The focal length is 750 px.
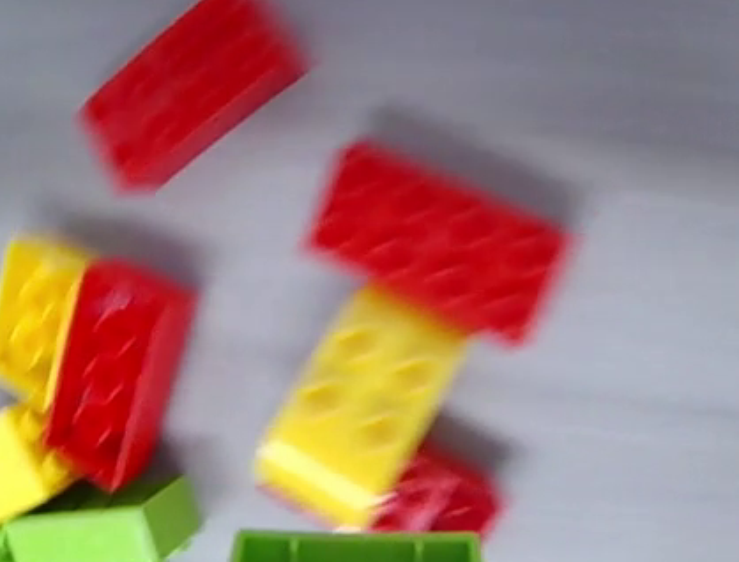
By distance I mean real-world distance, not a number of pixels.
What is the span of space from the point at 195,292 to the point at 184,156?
0.042 metres

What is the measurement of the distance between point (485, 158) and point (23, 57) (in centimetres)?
16.4

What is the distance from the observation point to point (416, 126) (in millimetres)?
201

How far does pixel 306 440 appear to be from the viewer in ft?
0.580

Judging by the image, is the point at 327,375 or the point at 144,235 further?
the point at 144,235

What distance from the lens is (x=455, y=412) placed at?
208 mm

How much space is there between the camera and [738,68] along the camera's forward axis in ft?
0.577

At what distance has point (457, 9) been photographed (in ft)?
0.638

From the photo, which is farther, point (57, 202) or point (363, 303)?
point (57, 202)

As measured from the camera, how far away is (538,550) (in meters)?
0.206

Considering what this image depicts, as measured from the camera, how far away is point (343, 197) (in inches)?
7.44

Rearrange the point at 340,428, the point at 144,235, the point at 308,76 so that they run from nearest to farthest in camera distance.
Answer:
1. the point at 340,428
2. the point at 308,76
3. the point at 144,235

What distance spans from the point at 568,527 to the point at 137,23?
20.3 centimetres

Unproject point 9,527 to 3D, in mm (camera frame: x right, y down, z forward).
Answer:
(-122, 82, 221)

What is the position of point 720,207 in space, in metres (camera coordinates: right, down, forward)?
(0.093, -0.020, 0.182)

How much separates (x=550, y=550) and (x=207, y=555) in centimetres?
11.3

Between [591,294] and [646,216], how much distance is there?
26mm

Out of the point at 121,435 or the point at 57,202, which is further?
the point at 57,202

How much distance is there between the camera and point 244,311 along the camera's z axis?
22.2 centimetres

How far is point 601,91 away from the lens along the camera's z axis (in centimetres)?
18.7

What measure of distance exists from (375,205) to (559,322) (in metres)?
0.059

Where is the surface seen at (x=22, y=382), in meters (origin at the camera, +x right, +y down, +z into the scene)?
(-0.113, 0.032, 0.222)

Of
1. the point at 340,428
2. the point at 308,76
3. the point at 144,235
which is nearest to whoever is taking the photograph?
the point at 340,428
